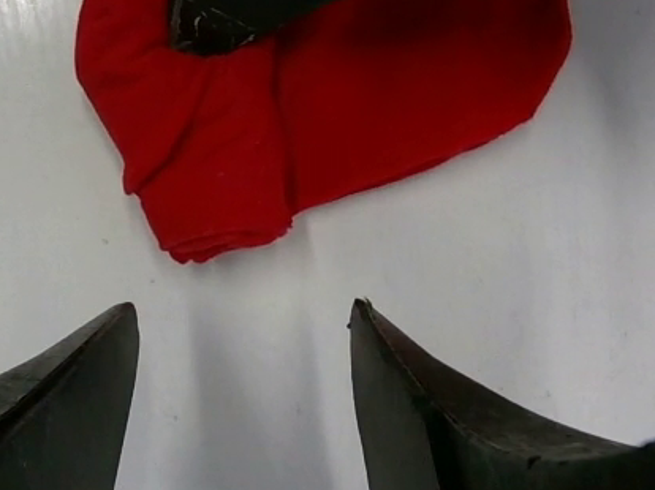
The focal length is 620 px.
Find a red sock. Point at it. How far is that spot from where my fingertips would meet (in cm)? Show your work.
Where the fingertips would meet: pixel (240, 319), depth ≈ 14.9 cm
Red sock: pixel (427, 64), depth ≈ 18.1 cm
Ahead = object depth - fingertip depth = 18.1 - 14.9 = 3.2 cm
Right of the fingertips ≈ 5.4 cm
Down from the fingertips ≈ -7.1 cm
Distance = √(ahead² + right² + down²) = √(3.2² + 5.4² + (-7.1)²) = 9.5 cm
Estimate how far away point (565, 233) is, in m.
0.205
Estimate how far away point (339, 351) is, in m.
0.208
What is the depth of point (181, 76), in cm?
16.5
